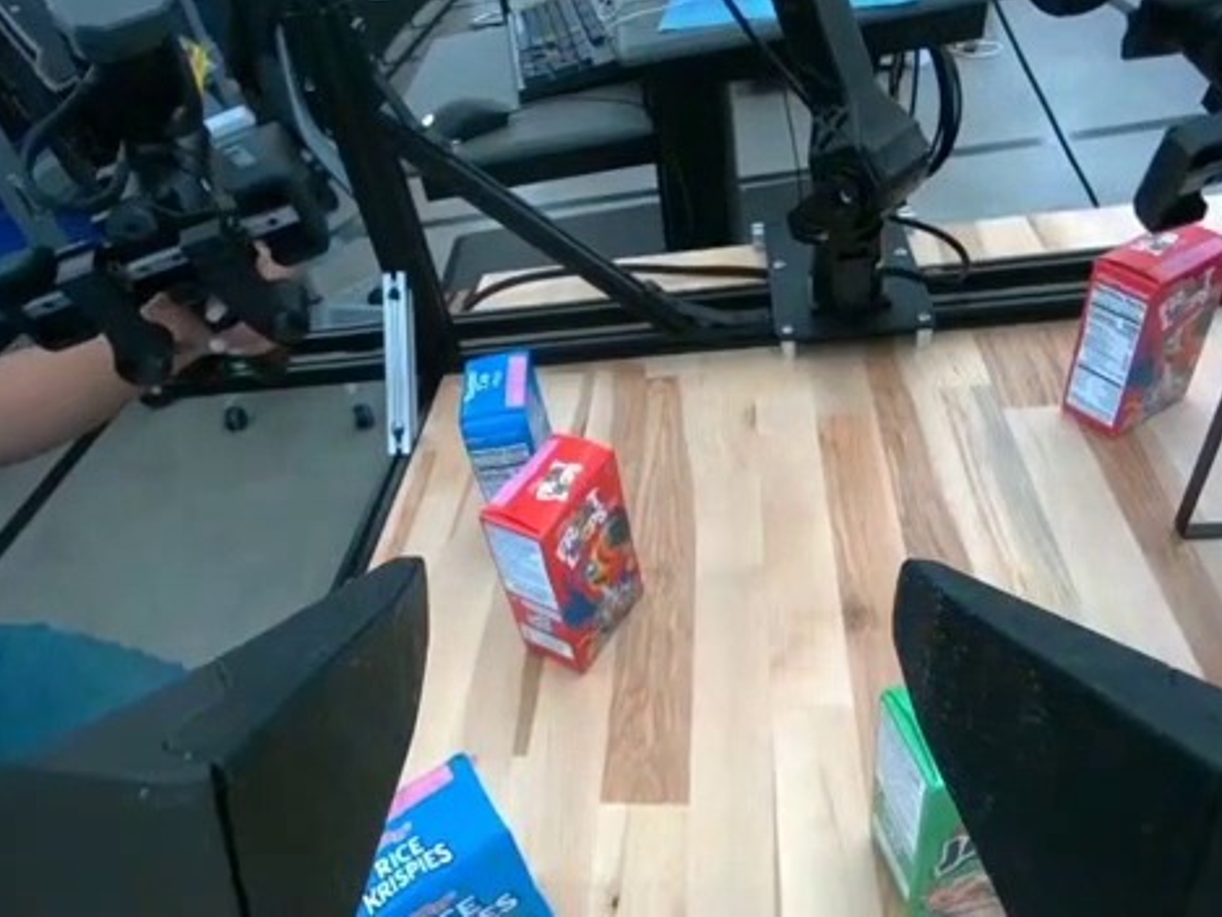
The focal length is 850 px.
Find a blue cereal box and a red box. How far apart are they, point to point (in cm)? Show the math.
Blue cereal box: pixel (501, 418), depth: about 51.0 cm
Red box: pixel (558, 524), depth: about 43.9 cm
Offset across the image: about 6.9 cm
Depth offset = 51.0 - 43.9 = 7.1 cm
Total distance = sqrt(offset across the image^2 + depth offset^2) = sqrt(6.9^2 + 7.1^2) = 9.9 cm
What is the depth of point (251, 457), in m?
2.204
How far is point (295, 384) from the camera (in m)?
0.824
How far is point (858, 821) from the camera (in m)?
0.410
